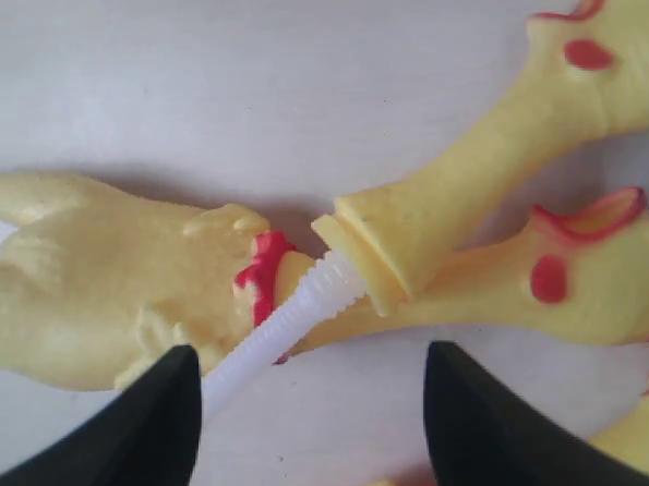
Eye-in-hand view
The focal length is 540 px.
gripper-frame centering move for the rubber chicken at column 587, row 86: 8.4 centimeters to the right / 5.9 centimeters up.
